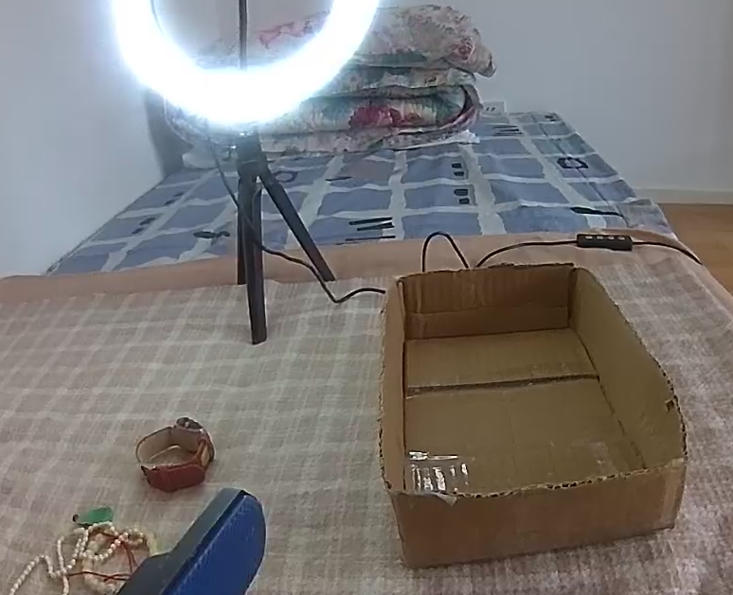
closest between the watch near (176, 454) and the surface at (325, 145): the watch near (176, 454)
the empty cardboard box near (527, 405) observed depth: 42 centimeters
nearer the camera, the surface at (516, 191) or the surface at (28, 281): the surface at (28, 281)
